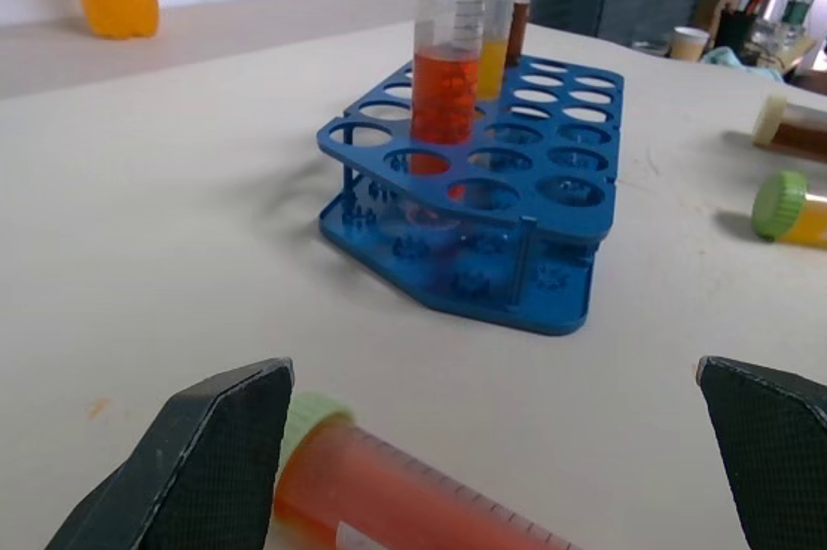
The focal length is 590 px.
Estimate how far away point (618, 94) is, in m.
0.356
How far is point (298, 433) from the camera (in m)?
0.155
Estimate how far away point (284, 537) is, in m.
0.154
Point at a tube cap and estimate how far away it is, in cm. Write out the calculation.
Position in the image: (777, 207)
Endpoints: (763, 235), (795, 171)
Span in pixels = √((795 - 763)² + (235 - 171)²) = 72 px
Actual span ≈ 3.6 cm
Depth = focal length × actual span / span in pixels = 590 × 3.6 / 72 = 29.5 cm
